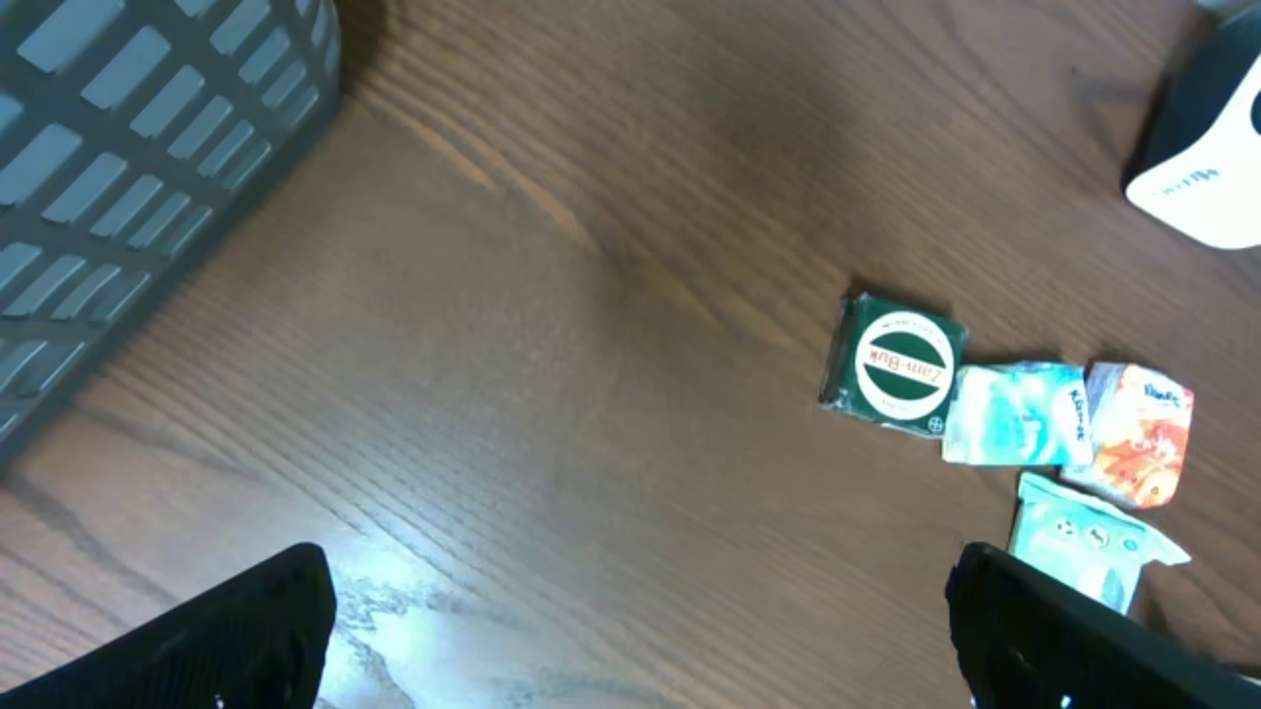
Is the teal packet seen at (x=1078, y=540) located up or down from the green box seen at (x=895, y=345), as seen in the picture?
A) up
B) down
B)
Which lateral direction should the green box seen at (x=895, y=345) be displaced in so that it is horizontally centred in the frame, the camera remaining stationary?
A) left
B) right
A)
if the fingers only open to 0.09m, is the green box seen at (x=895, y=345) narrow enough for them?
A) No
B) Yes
B)
